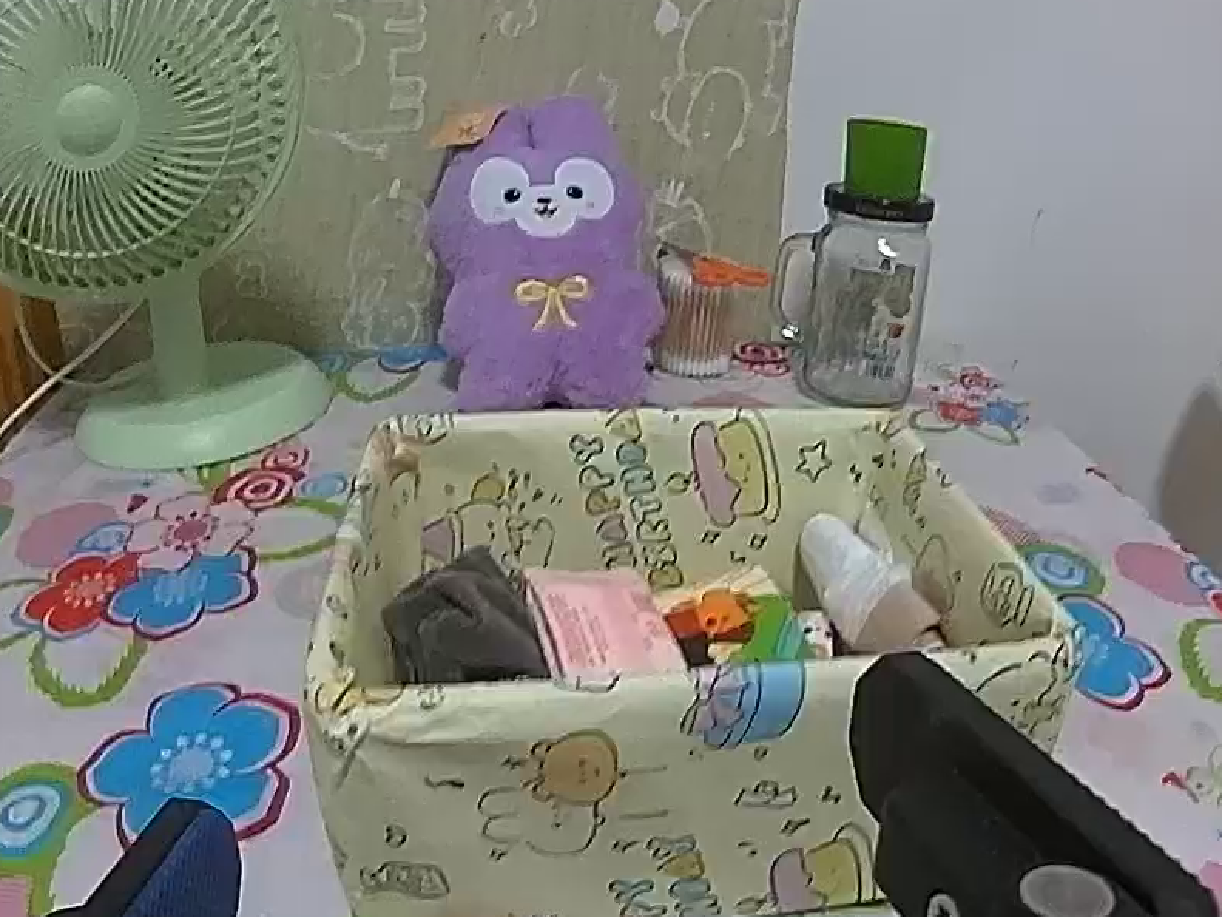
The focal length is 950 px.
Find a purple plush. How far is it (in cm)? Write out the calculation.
Position in the image: (537, 221)
Edges: (442, 268), (640, 245)
Size in the image = √((640 − 442)² + (268 − 245)²) = 199 px
Actual size ≈ 12.5 cm
Depth = focal length × actual size / size in the image = 950 × 12.5 / 199 = 59.7 cm
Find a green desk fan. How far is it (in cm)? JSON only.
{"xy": [108, 81], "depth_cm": 36.2}
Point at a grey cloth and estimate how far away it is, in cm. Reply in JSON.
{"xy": [460, 625], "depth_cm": 26.1}
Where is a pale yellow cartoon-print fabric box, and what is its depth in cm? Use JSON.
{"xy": [675, 798], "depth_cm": 22.5}
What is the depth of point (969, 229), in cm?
70.7
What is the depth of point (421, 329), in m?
0.686
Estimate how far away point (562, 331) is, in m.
0.558
